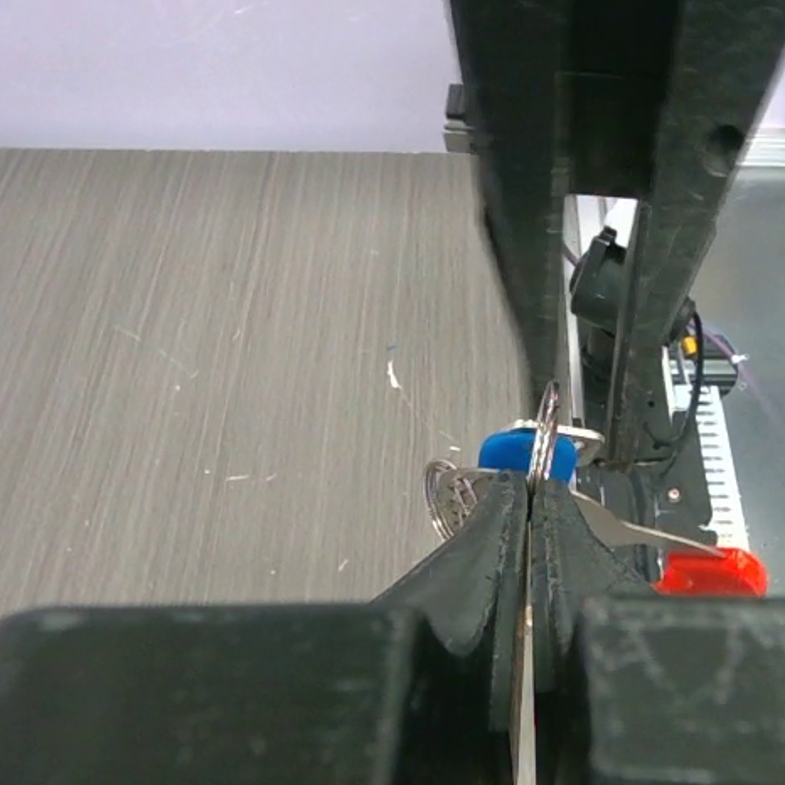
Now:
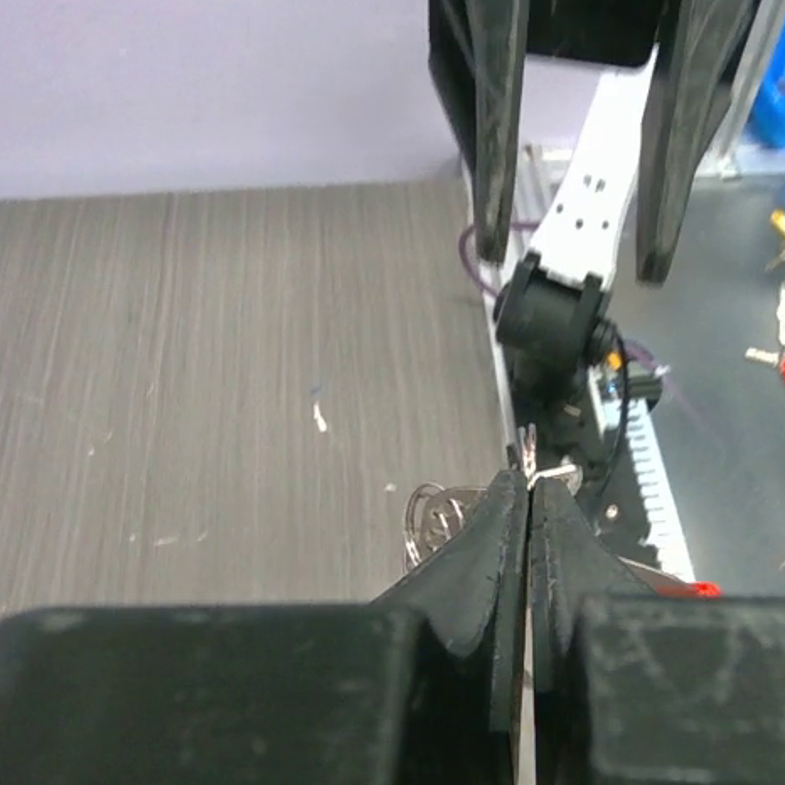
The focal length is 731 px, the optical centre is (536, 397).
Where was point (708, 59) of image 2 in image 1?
moved
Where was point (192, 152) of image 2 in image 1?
[296, 113]
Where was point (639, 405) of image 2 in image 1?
[711, 391]
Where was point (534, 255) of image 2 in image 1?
[610, 231]
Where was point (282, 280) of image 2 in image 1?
[369, 240]
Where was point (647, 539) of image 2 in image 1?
[708, 525]
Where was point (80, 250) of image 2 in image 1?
[185, 199]
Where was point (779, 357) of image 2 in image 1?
out of view
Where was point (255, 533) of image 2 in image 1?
[321, 478]
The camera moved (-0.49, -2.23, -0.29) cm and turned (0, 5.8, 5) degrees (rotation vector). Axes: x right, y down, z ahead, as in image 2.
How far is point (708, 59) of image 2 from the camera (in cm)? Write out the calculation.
Same point in image 1: it moved, so can't triangulate
Depth by eye ≈ 14.6 cm
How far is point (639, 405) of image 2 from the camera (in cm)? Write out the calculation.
Same point in image 1: (711, 391)
Lens distortion: small
Without the rotation = (711, 391) rotated by (0, -5.8, -5) degrees = (633, 379)
Disparity in y = 379 - 405 = -26 px
Pixels from centre = 379 - 397 = -18 px
Depth = (focal length · move down - pixels from centre · move ahead) / disparity = (731 · (-2.23) - (-18) · (-0.29)) / (-26) = (-1630.13 - 5.22) / (-26) = -1635.35 / (-26) = 62.9 cm
